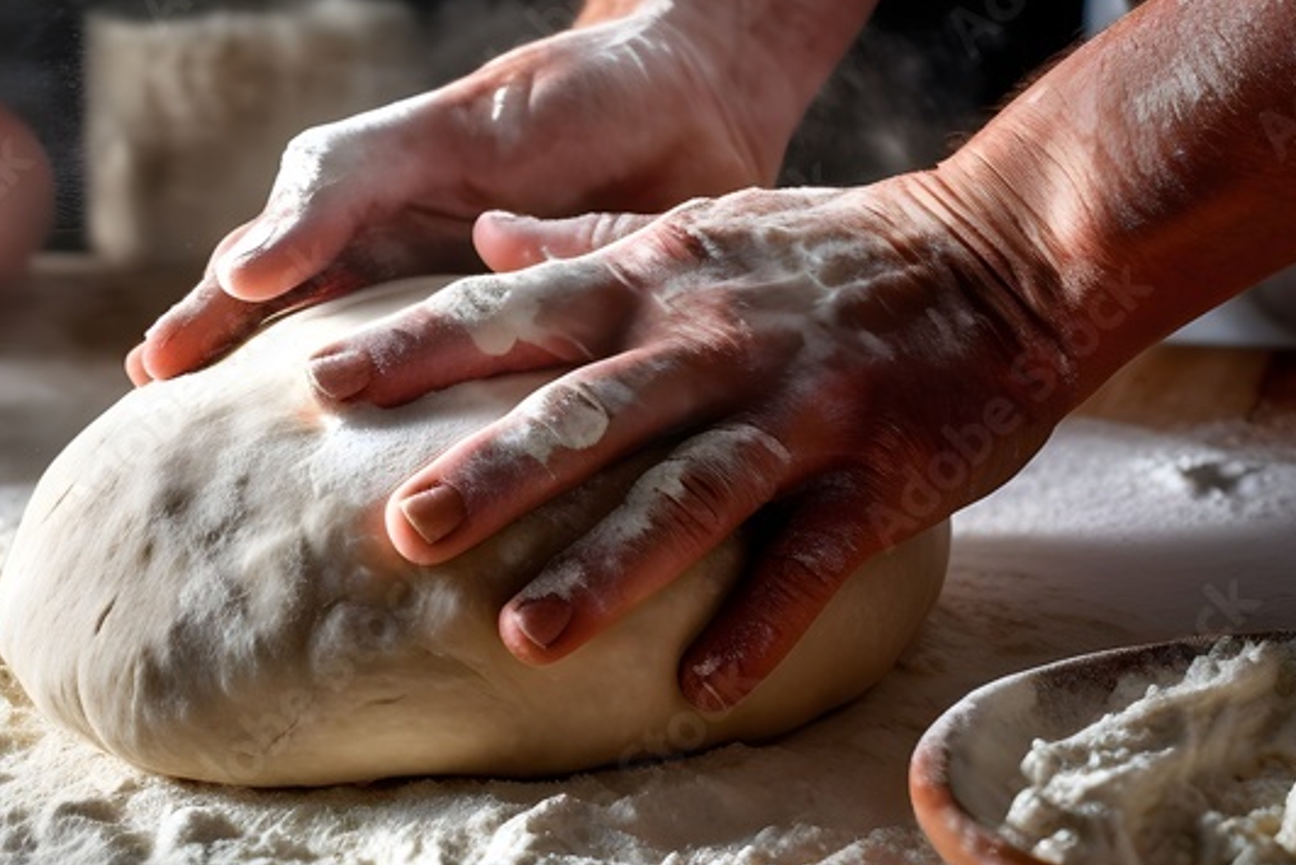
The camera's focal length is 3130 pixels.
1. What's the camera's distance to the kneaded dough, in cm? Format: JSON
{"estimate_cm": 86.7}
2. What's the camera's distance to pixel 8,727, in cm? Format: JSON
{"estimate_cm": 91.9}
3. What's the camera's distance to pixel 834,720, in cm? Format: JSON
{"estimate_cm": 91.4}
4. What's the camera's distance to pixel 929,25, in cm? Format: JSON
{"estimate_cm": 138.2}
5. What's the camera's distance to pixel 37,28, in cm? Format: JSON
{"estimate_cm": 138.8}
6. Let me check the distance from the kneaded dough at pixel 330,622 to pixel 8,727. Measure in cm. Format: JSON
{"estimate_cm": 11.4}
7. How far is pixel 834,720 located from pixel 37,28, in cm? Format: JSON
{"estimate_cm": 61.2}
